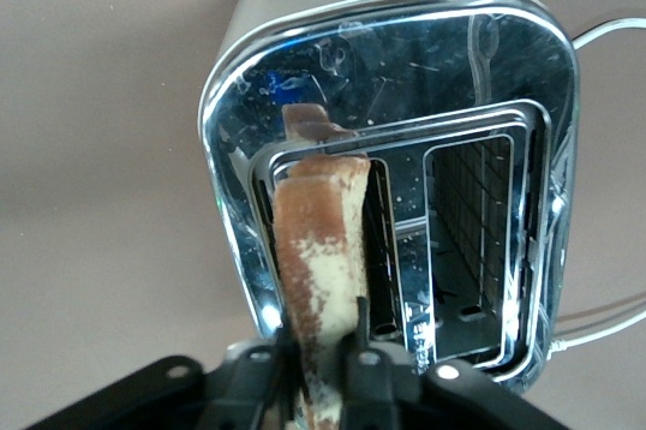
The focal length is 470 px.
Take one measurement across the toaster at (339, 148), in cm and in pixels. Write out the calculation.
Actual size: about 15.9 cm
Endpoints: (198, 120), (571, 194)
Apparent size = sqrt((571 - 198)^2 + (194 - 120)^2) = 380 px
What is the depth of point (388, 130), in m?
0.17
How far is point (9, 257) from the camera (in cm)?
37.8
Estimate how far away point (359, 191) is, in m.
0.16
